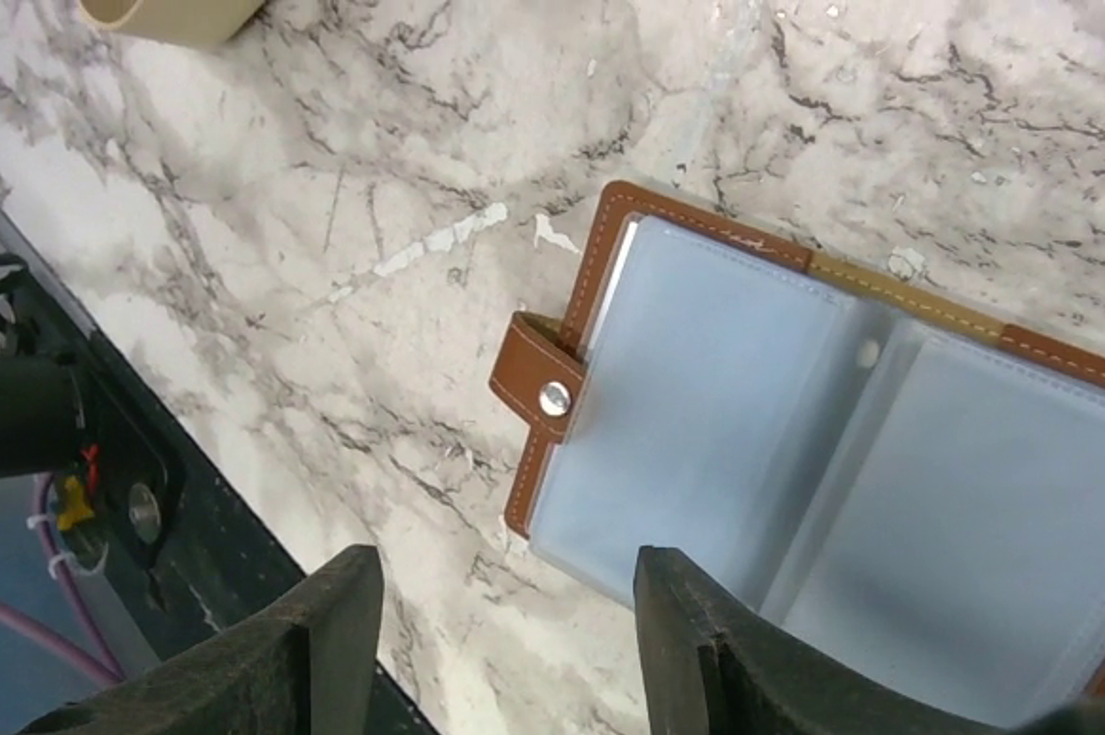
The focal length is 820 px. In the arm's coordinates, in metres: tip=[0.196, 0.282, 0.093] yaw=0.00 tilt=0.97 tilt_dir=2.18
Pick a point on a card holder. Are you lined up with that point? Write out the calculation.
Card holder: at (992, 510)
Where the gripper would land, going straight down: (694, 505)
Gap right in the image ~ 0.065 m
Gap up in the image ~ 0.006 m
Image right, in the arm's axes = (cos(yaw), sin(yaw)) = (cos(0.00), sin(0.00)) = (1.000, 0.000)
Image up, in the arm's axes = (-sin(yaw), cos(yaw)) = (0.000, 1.000)
Move = gap right * image right + gap up * image up = 0.065 * (1.000, 0.000) + 0.006 * (0.000, 1.000) = (0.065, 0.006) m
Target = tip + move = (0.196, 0.282) + (0.065, 0.006) = (0.261, 0.288) m
Distance to move = sqrt(0.065**2 + 0.006**2) = 0.065 m
Lined up (within 0.02 m)? 0.065 >= 0.02, so no
